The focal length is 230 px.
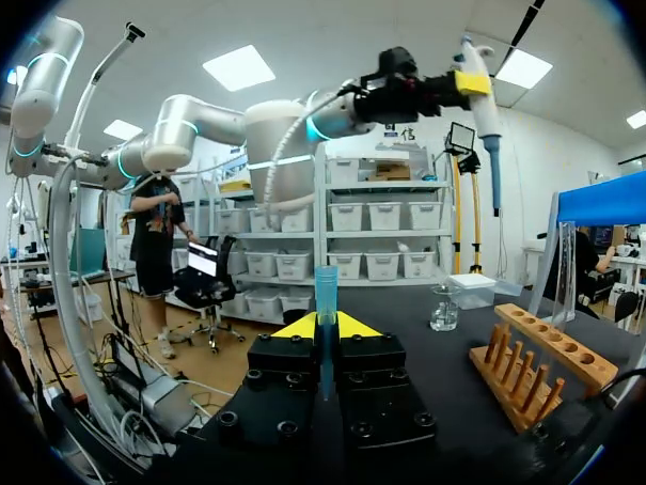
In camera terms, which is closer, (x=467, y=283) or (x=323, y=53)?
(x=467, y=283)

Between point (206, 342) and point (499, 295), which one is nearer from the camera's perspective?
point (499, 295)

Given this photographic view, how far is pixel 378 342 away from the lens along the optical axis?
3.39 inches

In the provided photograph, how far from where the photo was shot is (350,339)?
0.296 feet

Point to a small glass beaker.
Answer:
(443, 309)

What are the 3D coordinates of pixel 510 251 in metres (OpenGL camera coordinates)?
(2.201, -0.138, -1.966)

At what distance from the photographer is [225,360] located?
1.432 metres

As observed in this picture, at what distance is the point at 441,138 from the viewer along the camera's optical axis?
213.3cm

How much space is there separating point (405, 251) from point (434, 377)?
163.4 centimetres

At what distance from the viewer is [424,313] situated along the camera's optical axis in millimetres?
489

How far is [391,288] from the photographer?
0.753 m

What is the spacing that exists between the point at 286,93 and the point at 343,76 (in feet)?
2.412

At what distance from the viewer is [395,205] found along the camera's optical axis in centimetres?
179.2

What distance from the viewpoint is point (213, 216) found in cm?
219.5

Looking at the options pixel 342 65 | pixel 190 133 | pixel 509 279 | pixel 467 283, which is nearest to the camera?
pixel 190 133

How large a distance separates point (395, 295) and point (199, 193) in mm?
2310

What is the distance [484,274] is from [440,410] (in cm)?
252.2

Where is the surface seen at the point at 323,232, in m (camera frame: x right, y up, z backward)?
(0.000, 0.087, -1.928)
